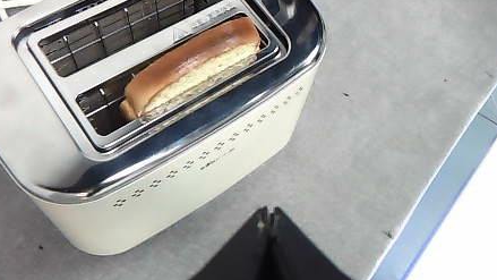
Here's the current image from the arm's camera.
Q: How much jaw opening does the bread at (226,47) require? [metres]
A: 0.033 m or so.
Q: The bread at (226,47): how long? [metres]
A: Somewhere around 0.105 m.
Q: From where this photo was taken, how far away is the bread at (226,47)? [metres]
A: That's 0.339 m.
